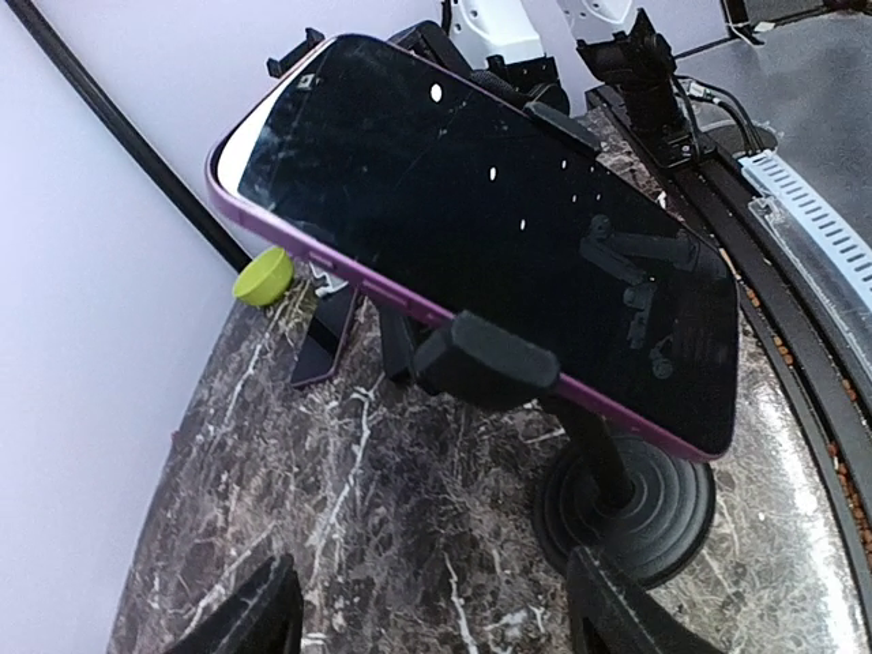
In 3D, how far are the fingertips from the purple case @ (x=243, y=211)?
(A) 9 centimeters
(B) 16 centimeters
(C) 4 centimeters
(D) 32 centimeters
=> A
What is the lateral distance, with direction, from the gripper tips to the black phone stand @ (x=616, y=493)?
(A) right by 10 centimeters
(B) left by 10 centimeters
=> A
From this vantage point, how far off is the black phone stand @ (x=616, y=493)?
(A) 2 centimeters
(B) 11 centimeters
(C) 23 centimeters
(D) 5 centimeters
=> C
